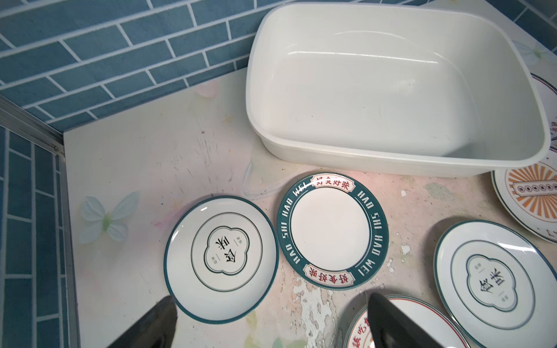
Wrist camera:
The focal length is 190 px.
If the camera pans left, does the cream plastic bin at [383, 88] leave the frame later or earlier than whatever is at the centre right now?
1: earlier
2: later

1

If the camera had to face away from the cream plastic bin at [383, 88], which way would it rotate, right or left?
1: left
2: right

1

